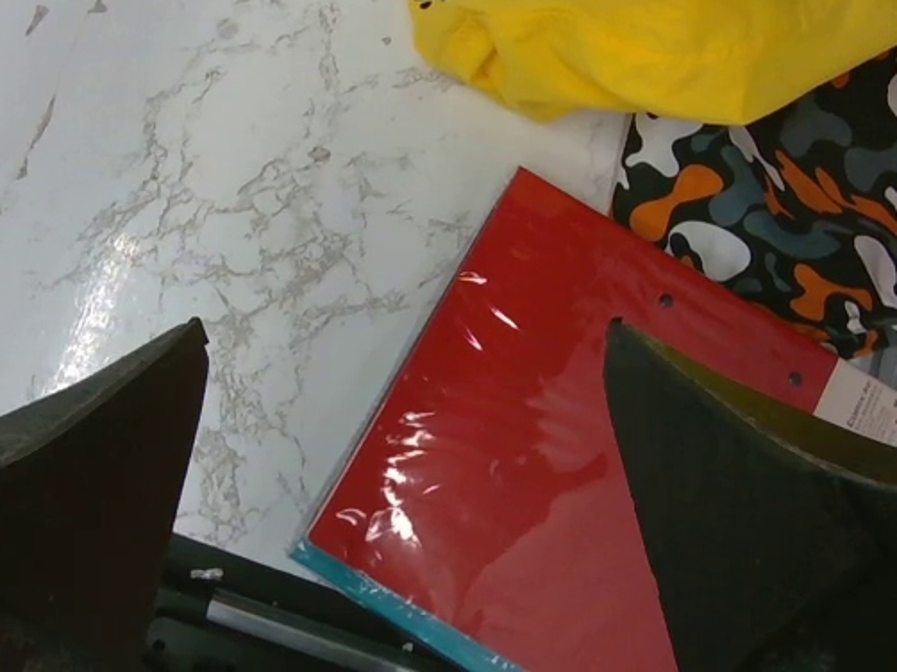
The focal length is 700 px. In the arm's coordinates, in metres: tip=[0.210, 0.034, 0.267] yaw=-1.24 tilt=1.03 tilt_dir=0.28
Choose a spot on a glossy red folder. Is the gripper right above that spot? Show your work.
Glossy red folder: at (477, 506)
Spot straight below the gripper: (376, 352)
Gap right in the picture ≈ 0.054 m
Gap up in the picture ≈ -0.083 m
Picture right, in the arm's axes = (cos(yaw), sin(yaw)) = (cos(-1.24), sin(-1.24)) = (0.325, -0.946)
Picture up, in the arm's axes = (-sin(yaw), cos(yaw)) = (0.946, 0.325)
Move = gap right * picture right + gap up * picture up = 0.054 * (0.325, -0.946) + (-0.083) * (0.946, 0.325) = (-0.061, -0.078) m
Target = tip + move = (0.210, 0.034) + (-0.061, -0.078) = (0.149, -0.044) m
Length of the move = sqrt((-0.061)^2 + (-0.078)^2) = 0.099 m
Lined up (within 0.02 m)? 0.099 >= 0.02, so no
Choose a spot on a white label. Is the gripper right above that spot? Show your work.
White label: at (858, 403)
Spot straight below the gripper: (376, 352)
Gap right in the picture ≈ 0.275 m
Gap up in the picture ≈ -0.032 m
Picture right, in the arm's axes = (cos(yaw), sin(yaw)) = (cos(-1.24), sin(-1.24)) = (0.325, -0.946)
Picture up, in the arm's axes = (-sin(yaw), cos(yaw)) = (0.946, 0.325)
Move = gap right * picture right + gap up * picture up = 0.275 * (0.325, -0.946) + (-0.032) * (0.946, 0.325) = (0.059, -0.271) m
Target = tip + move = (0.210, 0.034) + (0.059, -0.271) = (0.269, -0.237) m
Length of the move = sqrt(0.059^2 + (-0.271)^2) = 0.277 m
Lined up (within 0.02 m)? 0.277 >= 0.02, so no
